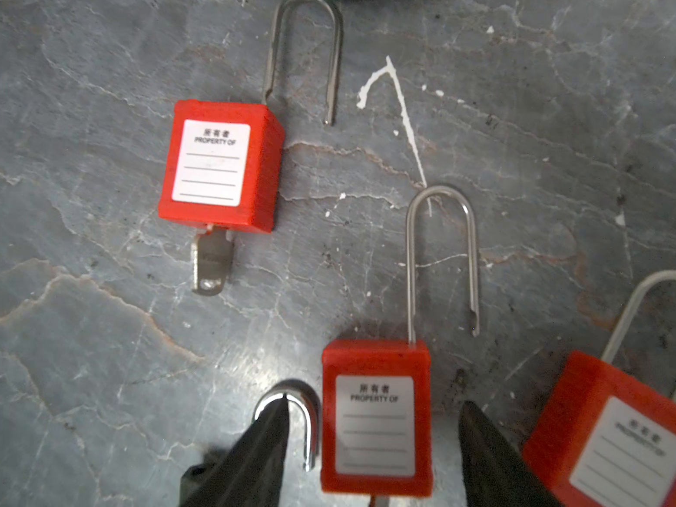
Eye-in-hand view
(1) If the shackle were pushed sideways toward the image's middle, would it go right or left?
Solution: left
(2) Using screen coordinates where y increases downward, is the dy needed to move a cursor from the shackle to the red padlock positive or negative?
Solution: positive
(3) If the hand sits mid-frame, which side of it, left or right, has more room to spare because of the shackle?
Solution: left
